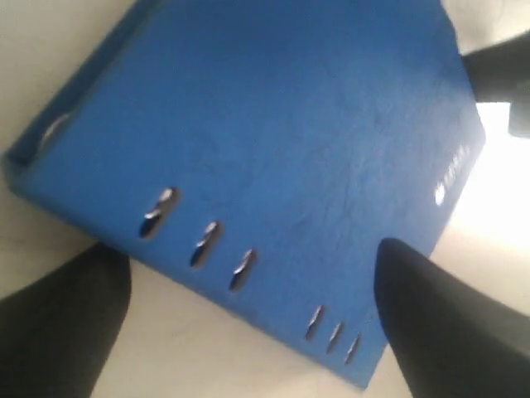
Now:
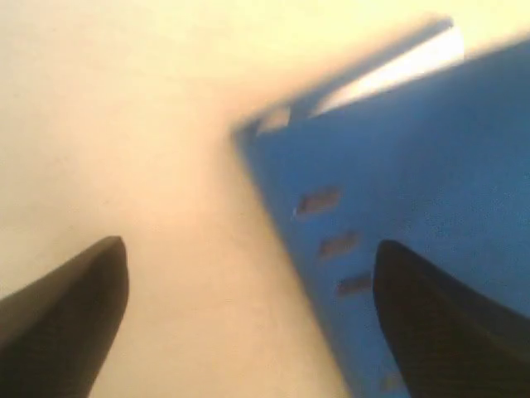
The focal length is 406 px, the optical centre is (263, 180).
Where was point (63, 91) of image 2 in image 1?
out of view
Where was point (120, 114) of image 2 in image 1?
out of view
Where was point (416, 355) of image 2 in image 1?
on the gripper
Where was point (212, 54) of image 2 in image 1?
out of view
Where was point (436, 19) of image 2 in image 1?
out of view
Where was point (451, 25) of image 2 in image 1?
out of view
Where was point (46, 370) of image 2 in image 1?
on the gripper
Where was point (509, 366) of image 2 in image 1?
on the gripper
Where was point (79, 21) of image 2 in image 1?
out of view
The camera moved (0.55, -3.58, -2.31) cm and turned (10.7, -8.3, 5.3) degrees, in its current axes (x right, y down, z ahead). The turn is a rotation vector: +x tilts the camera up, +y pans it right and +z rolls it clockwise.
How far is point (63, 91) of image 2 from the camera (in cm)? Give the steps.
Match in image 1: out of view, so can't triangulate
Depth by eye ≈ 12.6 cm
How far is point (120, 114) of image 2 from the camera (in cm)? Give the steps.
Match in image 1: out of view, so can't triangulate
Depth by eye ≈ 13.4 cm
